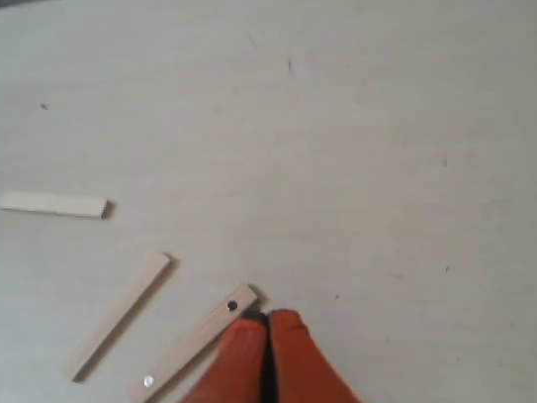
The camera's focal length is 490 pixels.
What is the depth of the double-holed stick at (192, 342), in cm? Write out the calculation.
Real span ≈ 10.9 cm
Edges: (132, 400), (250, 289)
Span in pixels = √((250 − 132)² + (400 − 289)²) = 162 px
Distance from the camera = focal length × real span ÷ span in pixels = 490 × 10.9 ÷ 162 = 33.0 cm
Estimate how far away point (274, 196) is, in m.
0.397
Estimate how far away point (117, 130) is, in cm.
47.8
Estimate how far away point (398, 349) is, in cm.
31.5
